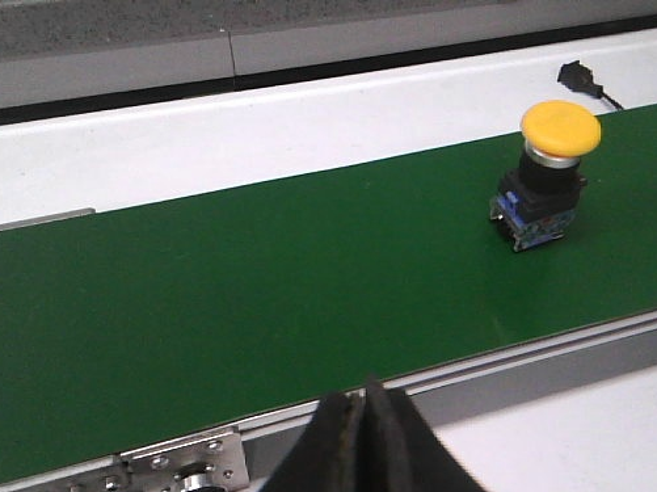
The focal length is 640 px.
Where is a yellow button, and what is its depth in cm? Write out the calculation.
Location: (559, 127)
Edge pixels: (522, 129), (599, 129)
Apparent size = 599 - 522 = 77 px
Actual size ≈ 3.5 cm
Distance from the camera = focal length · actual size / apparent size = 640 · 3.5 / 77 = 29.1 cm
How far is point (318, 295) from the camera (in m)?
0.34
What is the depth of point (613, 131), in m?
0.42
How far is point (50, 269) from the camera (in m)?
0.34
